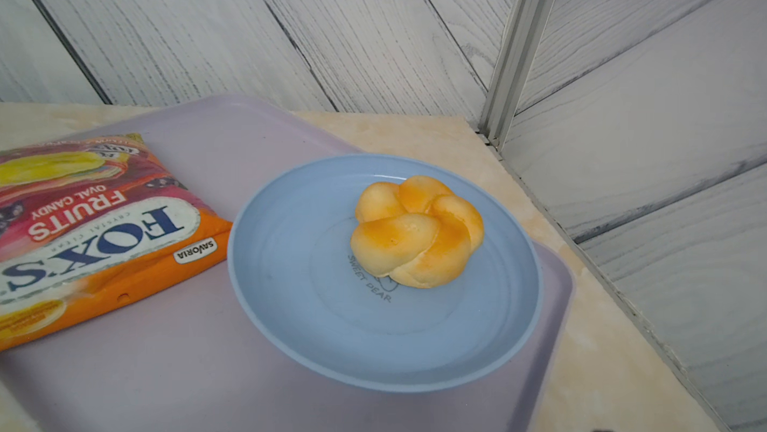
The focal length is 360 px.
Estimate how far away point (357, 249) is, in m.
0.211
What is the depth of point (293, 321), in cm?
18.0
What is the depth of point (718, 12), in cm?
29.0
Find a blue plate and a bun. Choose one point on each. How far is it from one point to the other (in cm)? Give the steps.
Blue plate: pixel (316, 315), depth ≈ 19.1 cm
Bun: pixel (416, 229), depth ≈ 20.6 cm
Gap across the image ≈ 6.8 cm
Depth gap = 20.6 - 19.1 = 1.5 cm
Straight-line distance = √(gap across the image² + depth gap²) = √(6.8² + 1.5²) = 7.0 cm
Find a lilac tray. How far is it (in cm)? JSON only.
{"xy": [148, 393], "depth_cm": 16.1}
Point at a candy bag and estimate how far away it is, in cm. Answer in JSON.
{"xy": [52, 247], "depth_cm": 17.5}
